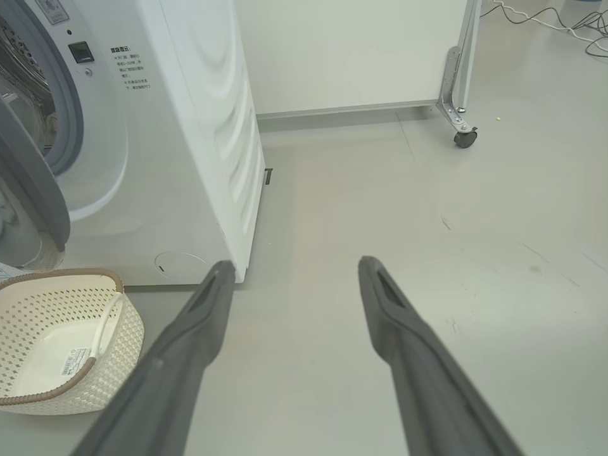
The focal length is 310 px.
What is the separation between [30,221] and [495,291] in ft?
2.392

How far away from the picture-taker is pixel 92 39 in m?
0.320

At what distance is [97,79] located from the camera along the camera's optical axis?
357 millimetres

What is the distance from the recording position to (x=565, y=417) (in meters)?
0.460

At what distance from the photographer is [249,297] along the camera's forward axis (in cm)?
64.5

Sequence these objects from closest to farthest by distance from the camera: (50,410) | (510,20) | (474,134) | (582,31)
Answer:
(50,410)
(474,134)
(582,31)
(510,20)

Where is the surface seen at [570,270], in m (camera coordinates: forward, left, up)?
(0.628, -0.536, -0.085)

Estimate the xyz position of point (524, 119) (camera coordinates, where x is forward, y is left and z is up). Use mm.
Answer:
(1029, -725, 357)

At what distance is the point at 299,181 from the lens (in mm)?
902

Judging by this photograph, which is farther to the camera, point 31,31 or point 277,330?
point 277,330

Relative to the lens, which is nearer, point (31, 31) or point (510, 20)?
point (31, 31)

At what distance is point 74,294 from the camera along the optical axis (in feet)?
1.903

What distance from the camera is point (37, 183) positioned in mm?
273

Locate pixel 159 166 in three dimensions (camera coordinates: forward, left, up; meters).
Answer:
(0.428, 0.200, 0.085)

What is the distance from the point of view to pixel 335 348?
1.839 feet

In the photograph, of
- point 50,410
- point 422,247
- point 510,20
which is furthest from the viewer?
point 510,20

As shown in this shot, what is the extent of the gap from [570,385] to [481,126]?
0.799 meters

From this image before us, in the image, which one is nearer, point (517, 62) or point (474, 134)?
point (474, 134)

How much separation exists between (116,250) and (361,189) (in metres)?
0.597

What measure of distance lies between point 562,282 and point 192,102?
73.5cm

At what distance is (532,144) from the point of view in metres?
0.932

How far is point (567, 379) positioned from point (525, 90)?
1.097 meters

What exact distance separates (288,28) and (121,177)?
0.667 metres
